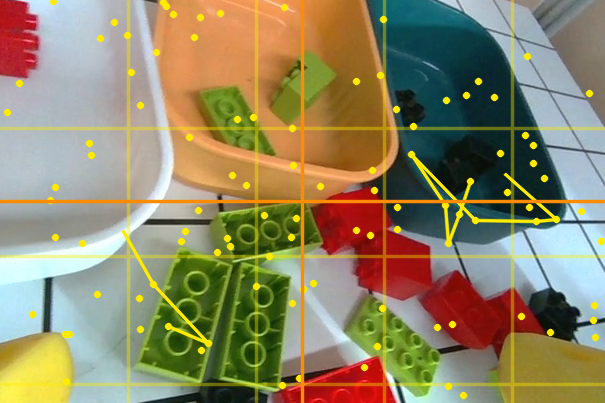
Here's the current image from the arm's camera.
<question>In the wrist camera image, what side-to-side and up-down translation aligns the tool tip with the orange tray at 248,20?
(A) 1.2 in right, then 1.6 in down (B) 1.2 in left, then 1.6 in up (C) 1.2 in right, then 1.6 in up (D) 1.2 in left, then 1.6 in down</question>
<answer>(B)</answer>
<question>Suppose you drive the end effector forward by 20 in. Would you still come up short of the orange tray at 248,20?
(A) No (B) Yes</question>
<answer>(A)</answer>
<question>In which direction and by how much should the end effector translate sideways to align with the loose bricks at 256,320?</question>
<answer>0.5 in left.</answer>
